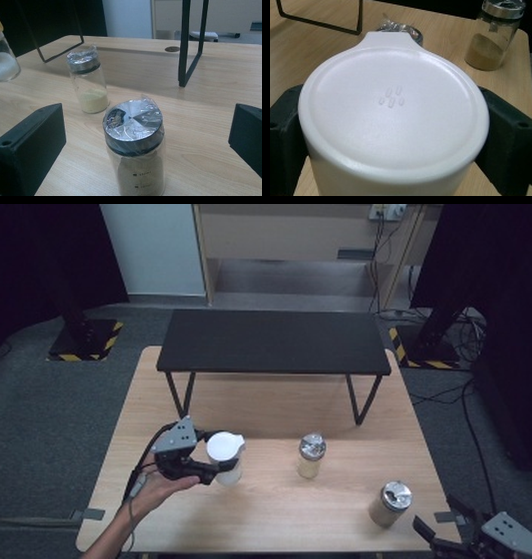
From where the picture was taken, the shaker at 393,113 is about 76 mm away.
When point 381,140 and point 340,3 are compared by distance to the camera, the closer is point 381,140.
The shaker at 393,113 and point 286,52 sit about 494 mm from each other.
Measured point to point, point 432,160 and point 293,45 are 529 mm apart.
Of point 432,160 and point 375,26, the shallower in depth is point 432,160.
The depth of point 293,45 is 513 mm.
